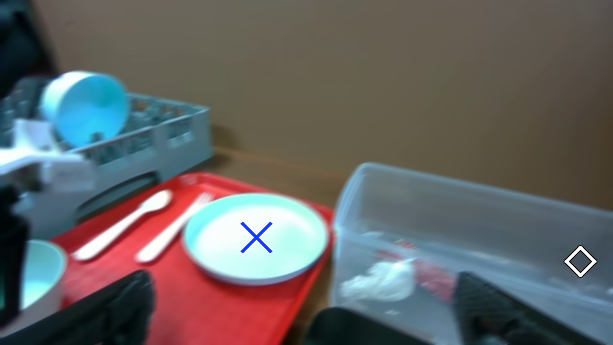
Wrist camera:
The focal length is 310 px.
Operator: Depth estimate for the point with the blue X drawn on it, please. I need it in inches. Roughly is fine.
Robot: around 16in
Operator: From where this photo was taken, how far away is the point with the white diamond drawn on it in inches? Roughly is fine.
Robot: around 15in
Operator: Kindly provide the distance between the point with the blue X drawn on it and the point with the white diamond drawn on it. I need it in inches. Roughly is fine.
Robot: around 16in
